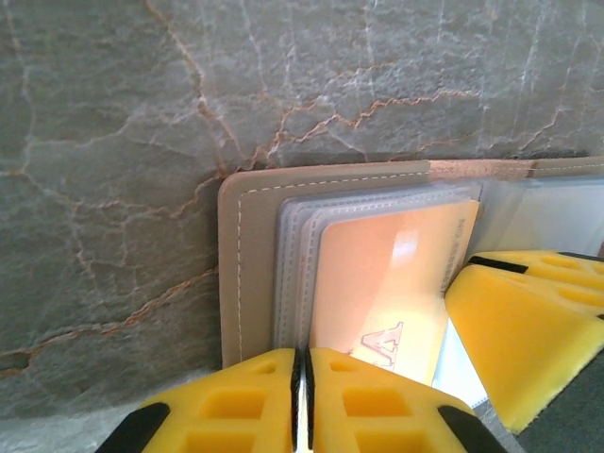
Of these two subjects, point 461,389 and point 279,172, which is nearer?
point 279,172

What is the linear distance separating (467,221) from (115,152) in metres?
0.090

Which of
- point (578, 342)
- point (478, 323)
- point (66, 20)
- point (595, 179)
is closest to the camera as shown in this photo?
point (66, 20)

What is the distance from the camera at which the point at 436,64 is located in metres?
0.090

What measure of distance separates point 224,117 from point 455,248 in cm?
7.4

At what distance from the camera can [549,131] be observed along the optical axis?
12.3 cm

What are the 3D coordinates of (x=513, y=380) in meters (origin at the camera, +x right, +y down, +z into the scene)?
(0.052, 0.037, 0.089)

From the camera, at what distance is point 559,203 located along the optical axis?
4.85 inches

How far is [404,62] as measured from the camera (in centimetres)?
8.6

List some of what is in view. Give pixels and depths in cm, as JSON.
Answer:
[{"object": "orange card", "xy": [387, 273], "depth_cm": 9.7}]

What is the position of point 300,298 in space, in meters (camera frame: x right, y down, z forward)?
(0.001, 0.017, 0.087)

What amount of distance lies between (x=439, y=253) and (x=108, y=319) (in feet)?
0.276

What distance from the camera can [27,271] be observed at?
66mm

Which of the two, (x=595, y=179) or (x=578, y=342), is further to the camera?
(x=595, y=179)

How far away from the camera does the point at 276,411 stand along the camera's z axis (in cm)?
6.1

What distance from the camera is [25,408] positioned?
0.076m

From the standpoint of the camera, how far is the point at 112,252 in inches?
2.82
